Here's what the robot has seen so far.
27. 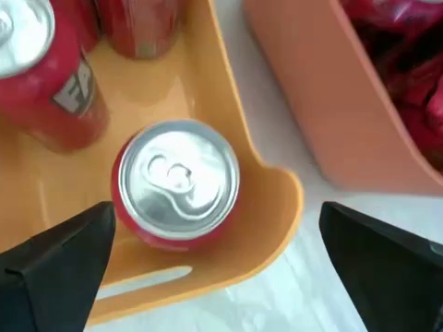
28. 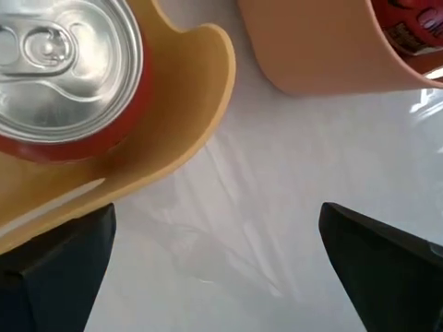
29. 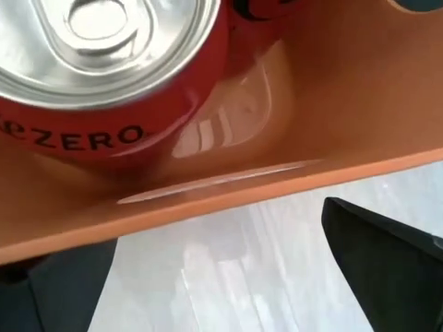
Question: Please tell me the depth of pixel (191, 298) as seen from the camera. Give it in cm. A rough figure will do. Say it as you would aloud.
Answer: Seventeen centimetres.

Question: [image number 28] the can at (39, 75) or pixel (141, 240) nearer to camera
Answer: The can at (39, 75).

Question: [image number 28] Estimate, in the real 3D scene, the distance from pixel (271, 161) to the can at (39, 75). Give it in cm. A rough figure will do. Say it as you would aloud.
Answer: Nineteen centimetres.

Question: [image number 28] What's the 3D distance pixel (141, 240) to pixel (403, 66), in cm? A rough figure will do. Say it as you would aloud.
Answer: Eighteen centimetres.

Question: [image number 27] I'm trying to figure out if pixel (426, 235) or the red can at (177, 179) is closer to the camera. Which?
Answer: The red can at (177, 179).

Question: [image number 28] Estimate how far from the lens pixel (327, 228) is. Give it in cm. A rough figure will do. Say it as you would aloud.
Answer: Eleven centimetres.

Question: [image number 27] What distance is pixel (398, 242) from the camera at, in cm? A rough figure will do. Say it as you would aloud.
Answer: Eight centimetres.

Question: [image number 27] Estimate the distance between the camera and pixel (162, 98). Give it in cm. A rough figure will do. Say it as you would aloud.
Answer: Twenty-seven centimetres.

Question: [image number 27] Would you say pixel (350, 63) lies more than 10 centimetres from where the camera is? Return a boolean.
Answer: True

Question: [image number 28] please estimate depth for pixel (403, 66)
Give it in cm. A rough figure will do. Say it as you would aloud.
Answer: Fourteen centimetres.

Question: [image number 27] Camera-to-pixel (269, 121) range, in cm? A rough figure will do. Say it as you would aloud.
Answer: Twenty-nine centimetres.

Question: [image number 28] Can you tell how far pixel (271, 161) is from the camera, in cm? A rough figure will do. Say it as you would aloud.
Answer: Twenty-five centimetres.

